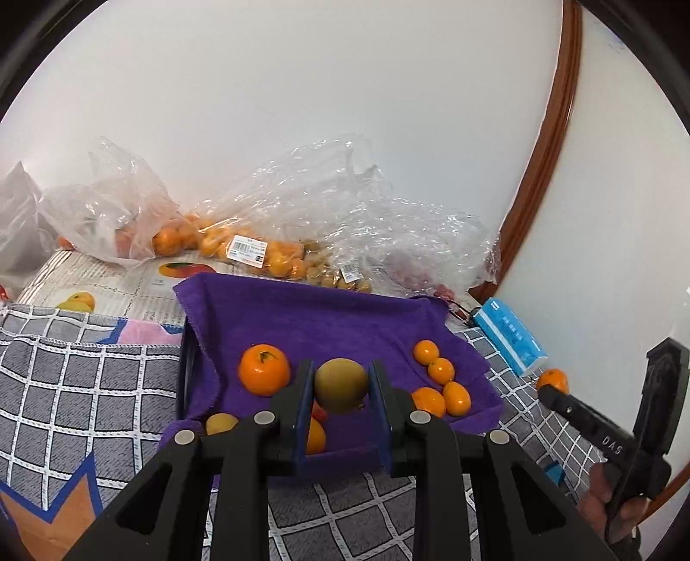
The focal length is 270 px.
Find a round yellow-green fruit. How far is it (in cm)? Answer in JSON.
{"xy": [342, 385], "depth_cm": 10.5}
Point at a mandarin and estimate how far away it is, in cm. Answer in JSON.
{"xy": [264, 374], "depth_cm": 19.0}
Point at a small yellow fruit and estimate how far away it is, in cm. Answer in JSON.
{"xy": [221, 423], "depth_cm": 15.0}
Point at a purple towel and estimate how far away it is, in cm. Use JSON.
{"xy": [328, 324], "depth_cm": 32.3}
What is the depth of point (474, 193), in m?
0.543
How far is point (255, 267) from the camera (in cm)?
35.5
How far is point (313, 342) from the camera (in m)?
0.285
